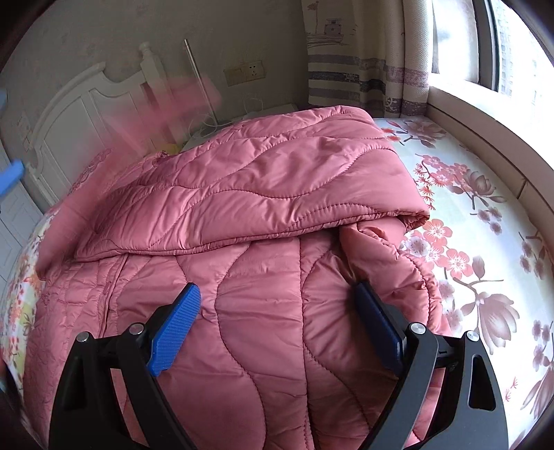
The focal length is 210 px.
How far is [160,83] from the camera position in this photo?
697 mm

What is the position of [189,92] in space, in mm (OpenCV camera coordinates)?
(-424, -642, 799)

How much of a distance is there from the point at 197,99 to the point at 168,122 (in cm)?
18.0

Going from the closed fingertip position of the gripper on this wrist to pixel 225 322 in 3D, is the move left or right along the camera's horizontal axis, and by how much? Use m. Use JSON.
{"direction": "left", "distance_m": 0.032}

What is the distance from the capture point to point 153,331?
0.228 feet

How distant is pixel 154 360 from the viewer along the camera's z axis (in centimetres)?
5.8

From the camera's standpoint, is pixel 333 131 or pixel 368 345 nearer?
pixel 368 345

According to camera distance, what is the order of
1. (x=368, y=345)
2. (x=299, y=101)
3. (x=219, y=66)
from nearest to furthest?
(x=368, y=345)
(x=219, y=66)
(x=299, y=101)

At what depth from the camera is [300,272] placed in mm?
123

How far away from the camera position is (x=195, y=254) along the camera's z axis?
15.2 centimetres

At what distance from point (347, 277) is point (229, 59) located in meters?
1.017

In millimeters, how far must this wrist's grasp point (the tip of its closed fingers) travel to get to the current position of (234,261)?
35

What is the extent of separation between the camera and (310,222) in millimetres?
132

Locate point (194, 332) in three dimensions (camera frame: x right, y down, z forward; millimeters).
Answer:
(-52, 64, 112)

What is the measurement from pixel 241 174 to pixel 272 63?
0.899m

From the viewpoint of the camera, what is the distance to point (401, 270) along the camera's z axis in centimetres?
9.8

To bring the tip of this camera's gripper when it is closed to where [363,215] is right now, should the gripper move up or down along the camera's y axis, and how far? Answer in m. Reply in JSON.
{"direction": "up", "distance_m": 0.044}

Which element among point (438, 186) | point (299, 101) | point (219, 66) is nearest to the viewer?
point (438, 186)

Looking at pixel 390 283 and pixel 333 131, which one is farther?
pixel 333 131

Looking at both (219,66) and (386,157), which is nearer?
(386,157)

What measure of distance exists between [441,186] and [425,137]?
122 mm

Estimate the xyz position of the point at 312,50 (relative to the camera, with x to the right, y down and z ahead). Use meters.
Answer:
(0.112, -0.588, 0.518)

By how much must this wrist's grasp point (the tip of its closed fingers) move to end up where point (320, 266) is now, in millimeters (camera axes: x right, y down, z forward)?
(23, -14, -8)

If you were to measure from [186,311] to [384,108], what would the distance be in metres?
0.429

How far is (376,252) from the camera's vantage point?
0.356 ft

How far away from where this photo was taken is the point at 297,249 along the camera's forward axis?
0.439 feet

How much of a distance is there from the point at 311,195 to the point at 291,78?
0.937 metres
